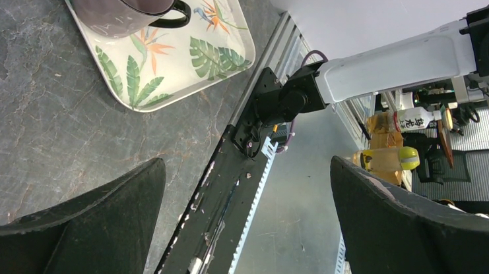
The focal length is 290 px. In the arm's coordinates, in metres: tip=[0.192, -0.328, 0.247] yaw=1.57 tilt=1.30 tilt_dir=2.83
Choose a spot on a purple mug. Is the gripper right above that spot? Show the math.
Purple mug: pixel (145, 0)
Going straight down, the gripper lands at: (83, 184)
Error right in the picture ≈ 0.023 m
Error up in the picture ≈ 0.220 m
Picture right, in the arm's axes = (cos(yaw), sin(yaw)) = (cos(1.57), sin(1.57)) = (0.001, 1.000)
Picture up, in the arm's axes = (-sin(yaw), cos(yaw)) = (-1.000, 0.001)
Move = error right · picture right + error up · picture up = 0.023 · (0.001, 1.000) + 0.220 · (-1.000, 0.001) = (-0.220, 0.023) m
Target = tip + move = (0.192, -0.328) + (-0.220, 0.023) = (-0.028, -0.305) m
Length of the move = √((-0.220)² + 0.023²) = 0.221 m
Lined up (within 0.02 m)? 0.221 ≥ 0.02, so no
